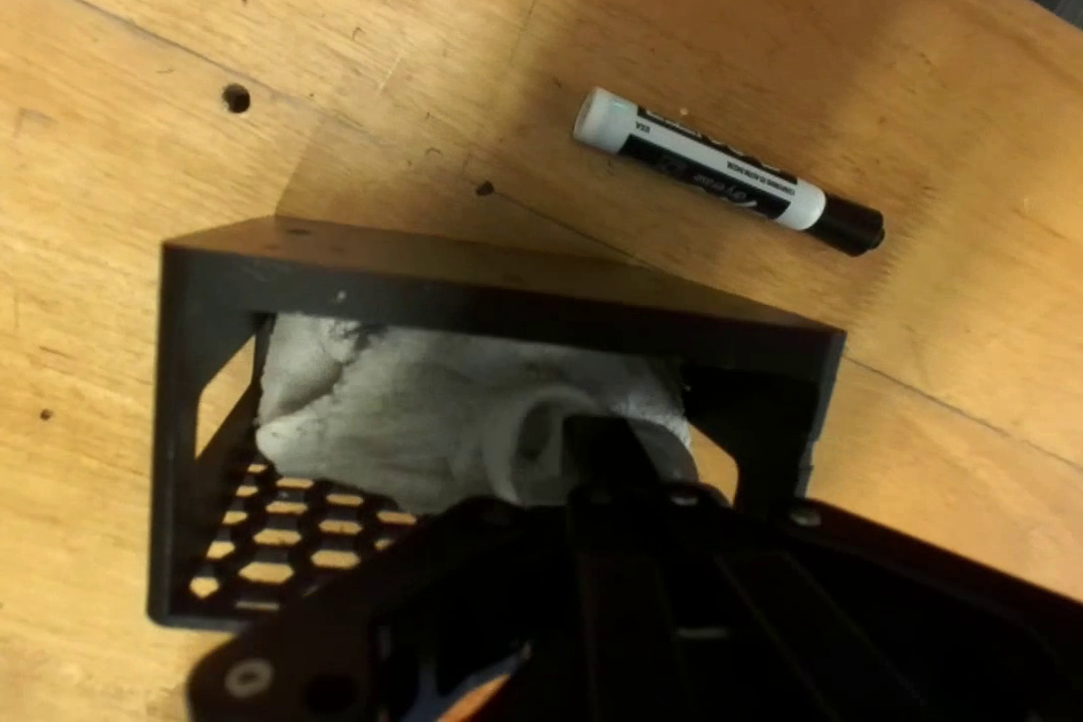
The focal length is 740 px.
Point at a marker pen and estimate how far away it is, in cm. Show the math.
Pixel: (728, 169)
Endpoints: (579, 110), (879, 245)
Size in pixels = √((879 - 579)² + (245 - 110)²) = 329 px
Actual size ≈ 12.0 cm
Depth = focal length × actual size / size in pixels = 740 × 12.0 / 329 = 27.0 cm
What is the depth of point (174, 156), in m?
0.252
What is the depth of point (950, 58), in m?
0.268
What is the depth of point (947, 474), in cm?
31.0
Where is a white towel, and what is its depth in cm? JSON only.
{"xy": [398, 410], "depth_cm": 19.6}
